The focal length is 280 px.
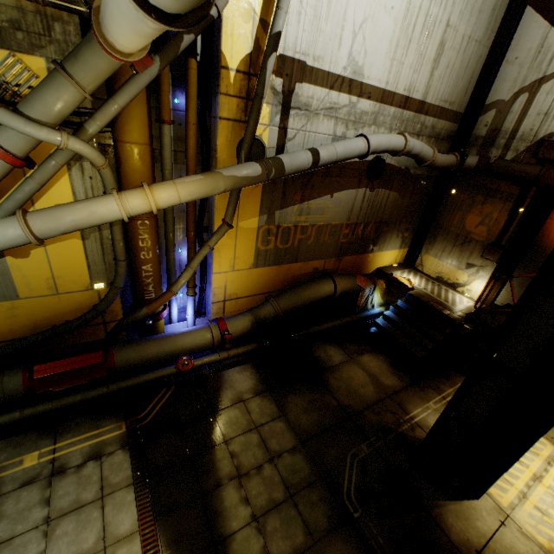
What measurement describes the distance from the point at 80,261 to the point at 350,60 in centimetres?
826

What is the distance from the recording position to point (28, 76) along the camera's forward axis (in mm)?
4547

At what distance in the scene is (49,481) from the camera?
491 cm

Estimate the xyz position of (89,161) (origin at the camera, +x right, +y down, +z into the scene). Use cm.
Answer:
(-370, -228, 547)

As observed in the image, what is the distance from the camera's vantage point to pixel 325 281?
30.7 feet

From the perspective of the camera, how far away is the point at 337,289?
30.8 feet

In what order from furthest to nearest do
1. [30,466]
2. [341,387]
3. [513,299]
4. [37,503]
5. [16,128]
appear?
[513,299], [341,387], [30,466], [37,503], [16,128]

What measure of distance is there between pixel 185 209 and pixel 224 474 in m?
6.12

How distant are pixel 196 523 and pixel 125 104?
7461 millimetres

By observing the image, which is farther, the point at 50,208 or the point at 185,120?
the point at 185,120

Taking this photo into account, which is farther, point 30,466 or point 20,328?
point 20,328

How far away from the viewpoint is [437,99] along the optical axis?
9281 mm

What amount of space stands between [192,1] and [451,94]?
445 inches

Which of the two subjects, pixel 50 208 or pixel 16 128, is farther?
pixel 50 208

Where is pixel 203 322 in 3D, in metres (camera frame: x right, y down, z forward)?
(-2.34, 1.45, 8.85)

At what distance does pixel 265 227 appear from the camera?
27.3 ft

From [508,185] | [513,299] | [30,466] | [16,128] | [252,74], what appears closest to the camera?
[16,128]

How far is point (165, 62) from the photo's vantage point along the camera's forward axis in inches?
198

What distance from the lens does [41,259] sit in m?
5.86

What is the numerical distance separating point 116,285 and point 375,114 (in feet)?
28.4

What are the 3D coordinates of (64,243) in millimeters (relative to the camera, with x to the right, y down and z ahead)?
(-4555, -714, 5938)

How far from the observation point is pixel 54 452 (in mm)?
5324

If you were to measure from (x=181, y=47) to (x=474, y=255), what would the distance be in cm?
1153
